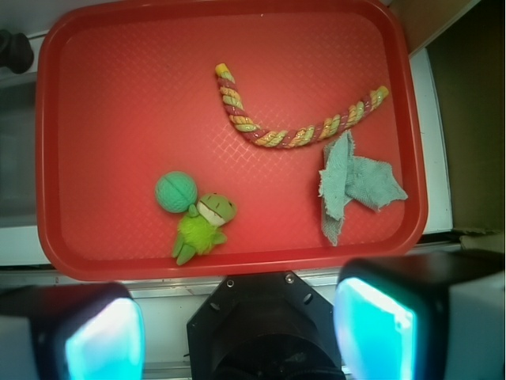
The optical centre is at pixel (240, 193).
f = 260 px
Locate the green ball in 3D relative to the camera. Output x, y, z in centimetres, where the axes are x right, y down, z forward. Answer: (-5.9, -0.2, 23.7)
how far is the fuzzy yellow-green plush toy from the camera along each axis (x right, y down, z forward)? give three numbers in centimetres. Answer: (-3.5, 3.2, 24.1)
